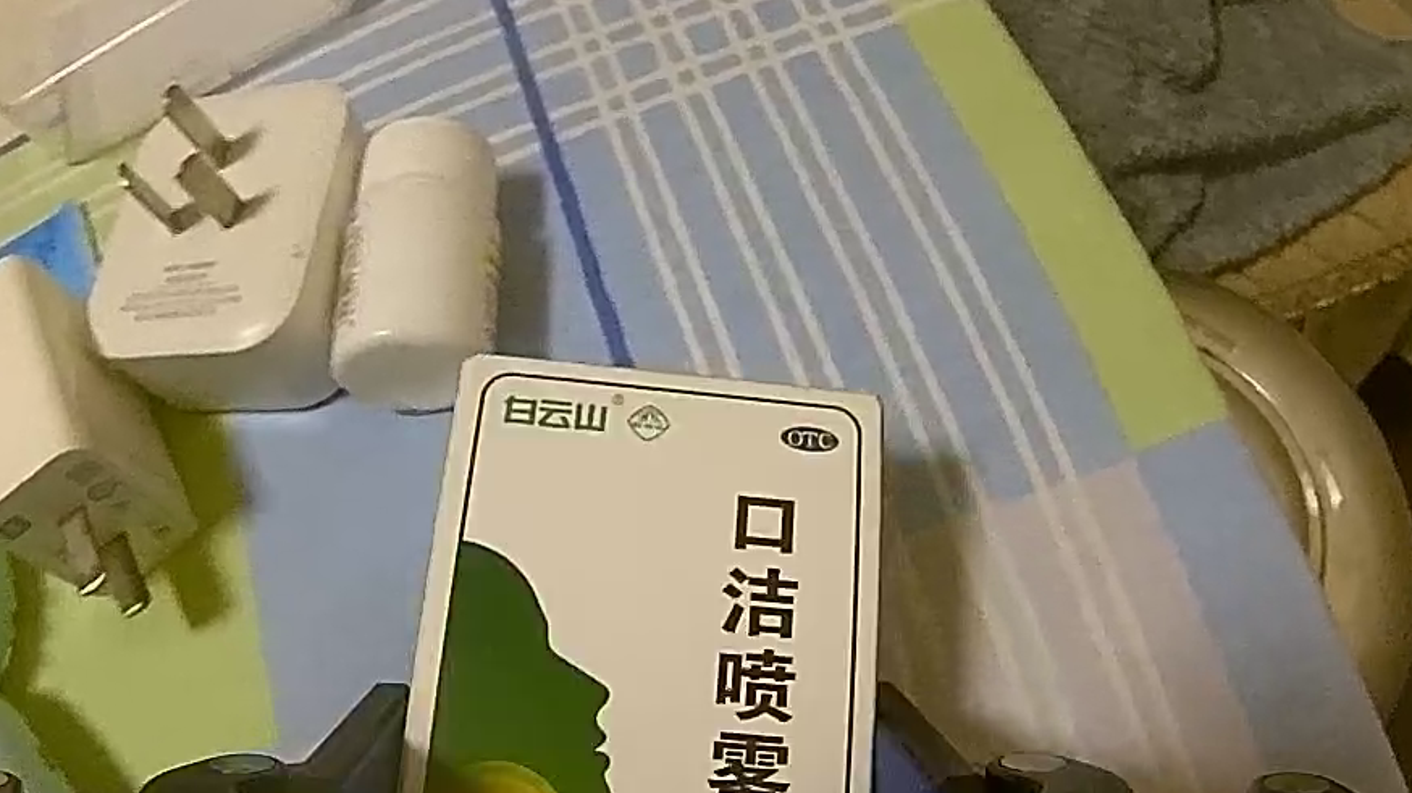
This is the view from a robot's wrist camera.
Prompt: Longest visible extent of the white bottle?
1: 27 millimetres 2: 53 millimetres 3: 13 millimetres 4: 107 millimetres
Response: 2: 53 millimetres

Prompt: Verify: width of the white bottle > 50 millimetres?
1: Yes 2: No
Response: 2: No

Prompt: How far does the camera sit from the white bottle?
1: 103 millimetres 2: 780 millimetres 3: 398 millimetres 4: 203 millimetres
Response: 4: 203 millimetres

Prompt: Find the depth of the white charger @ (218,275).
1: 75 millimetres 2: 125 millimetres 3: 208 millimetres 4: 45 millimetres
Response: 3: 208 millimetres

